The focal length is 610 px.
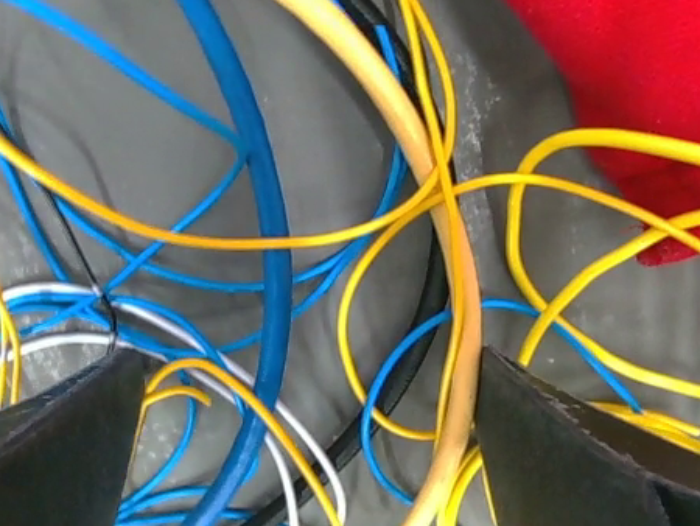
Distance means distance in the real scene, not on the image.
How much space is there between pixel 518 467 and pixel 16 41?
13.4 cm

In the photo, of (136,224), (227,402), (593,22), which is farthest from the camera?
(227,402)

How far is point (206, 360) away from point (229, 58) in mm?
67

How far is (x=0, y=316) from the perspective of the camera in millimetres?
135

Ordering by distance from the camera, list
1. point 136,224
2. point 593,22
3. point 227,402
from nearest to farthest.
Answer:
point 593,22, point 136,224, point 227,402

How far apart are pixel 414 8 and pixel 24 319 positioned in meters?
0.11

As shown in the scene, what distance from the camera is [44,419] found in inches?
3.68

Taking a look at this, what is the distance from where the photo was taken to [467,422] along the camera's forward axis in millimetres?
134

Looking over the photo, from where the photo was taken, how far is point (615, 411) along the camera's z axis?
14.7 centimetres

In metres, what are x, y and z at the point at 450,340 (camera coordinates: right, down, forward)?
(0.021, 0.017, 0.132)

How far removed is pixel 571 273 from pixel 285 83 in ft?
0.26

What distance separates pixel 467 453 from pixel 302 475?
0.135 feet

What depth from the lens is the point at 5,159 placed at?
131mm

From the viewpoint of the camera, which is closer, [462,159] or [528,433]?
[528,433]

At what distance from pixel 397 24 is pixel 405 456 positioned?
10.2 cm

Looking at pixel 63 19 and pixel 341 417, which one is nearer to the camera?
pixel 63 19

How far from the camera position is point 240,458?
14.1 cm

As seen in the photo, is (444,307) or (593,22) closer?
(593,22)

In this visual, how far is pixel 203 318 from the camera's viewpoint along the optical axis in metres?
0.14

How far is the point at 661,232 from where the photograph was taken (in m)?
0.12

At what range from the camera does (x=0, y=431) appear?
0.09 meters

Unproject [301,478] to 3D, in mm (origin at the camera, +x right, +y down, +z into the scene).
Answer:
(-12, 54, 152)

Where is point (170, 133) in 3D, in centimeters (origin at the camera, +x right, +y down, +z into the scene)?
(-3.9, -2.8, 13.2)
